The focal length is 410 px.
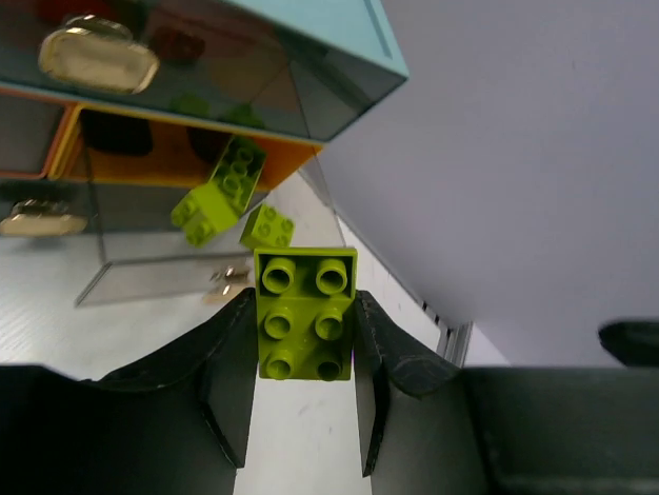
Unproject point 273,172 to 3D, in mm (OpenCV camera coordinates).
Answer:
(-45, -60, 329)

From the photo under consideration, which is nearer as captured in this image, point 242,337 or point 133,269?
point 242,337

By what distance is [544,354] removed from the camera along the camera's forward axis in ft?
2.07

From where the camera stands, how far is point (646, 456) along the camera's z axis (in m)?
0.03

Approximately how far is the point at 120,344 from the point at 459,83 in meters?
0.41

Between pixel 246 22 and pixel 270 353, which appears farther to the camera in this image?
pixel 246 22

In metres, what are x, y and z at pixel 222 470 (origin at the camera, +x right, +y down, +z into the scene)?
(-0.024, 0.049, 0.090)

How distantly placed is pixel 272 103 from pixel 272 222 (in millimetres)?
95

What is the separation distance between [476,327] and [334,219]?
29.9 centimetres

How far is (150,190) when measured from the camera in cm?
28.1

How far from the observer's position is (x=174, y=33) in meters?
0.17

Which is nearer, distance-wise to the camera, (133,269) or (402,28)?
(133,269)

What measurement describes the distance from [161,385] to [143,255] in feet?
1.01

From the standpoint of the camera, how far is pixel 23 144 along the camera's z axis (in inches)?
7.90

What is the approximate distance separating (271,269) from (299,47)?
0.13 m

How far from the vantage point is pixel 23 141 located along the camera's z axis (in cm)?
19.8

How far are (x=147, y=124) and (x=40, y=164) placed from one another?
8.3 centimetres

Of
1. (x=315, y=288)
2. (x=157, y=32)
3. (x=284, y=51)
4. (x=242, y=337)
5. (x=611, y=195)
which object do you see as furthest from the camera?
(x=611, y=195)

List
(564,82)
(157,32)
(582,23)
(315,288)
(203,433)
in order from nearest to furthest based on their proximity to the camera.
(203,433) < (315,288) < (157,32) < (582,23) < (564,82)

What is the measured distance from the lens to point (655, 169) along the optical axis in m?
0.43

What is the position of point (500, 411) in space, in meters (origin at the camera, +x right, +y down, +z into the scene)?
(0.014, 0.013, 0.033)

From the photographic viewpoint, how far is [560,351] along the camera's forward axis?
61.5 cm

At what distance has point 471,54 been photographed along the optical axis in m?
0.43
